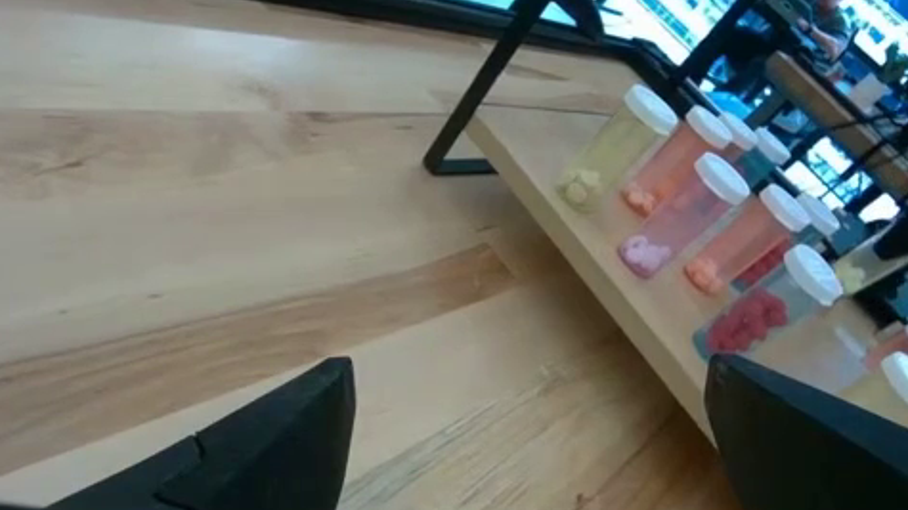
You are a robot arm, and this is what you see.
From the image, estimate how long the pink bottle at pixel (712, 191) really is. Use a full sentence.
Along its longest axis, the pink bottle at pixel (712, 191) measures 64 mm.
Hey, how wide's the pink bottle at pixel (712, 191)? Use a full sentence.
For the pink bottle at pixel (712, 191), the width is 22 mm.
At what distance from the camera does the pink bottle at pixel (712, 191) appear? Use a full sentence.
From the look of it, the pink bottle at pixel (712, 191) is 269 mm from the camera.
